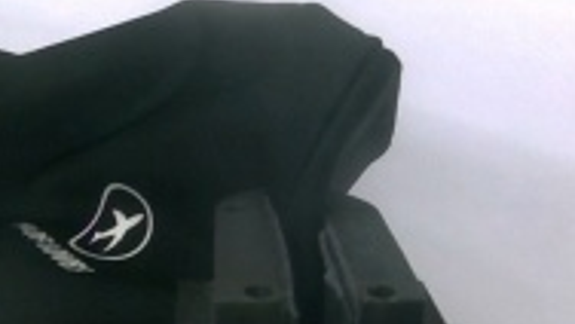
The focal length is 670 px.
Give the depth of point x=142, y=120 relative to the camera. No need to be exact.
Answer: About 0.16 m
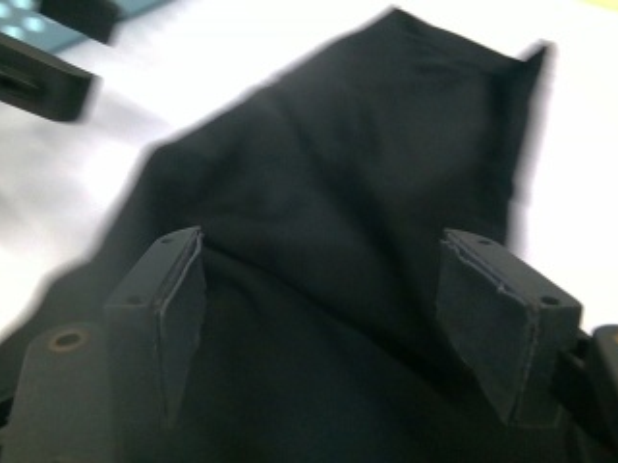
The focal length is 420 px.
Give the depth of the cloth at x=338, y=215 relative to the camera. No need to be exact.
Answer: About 0.19 m
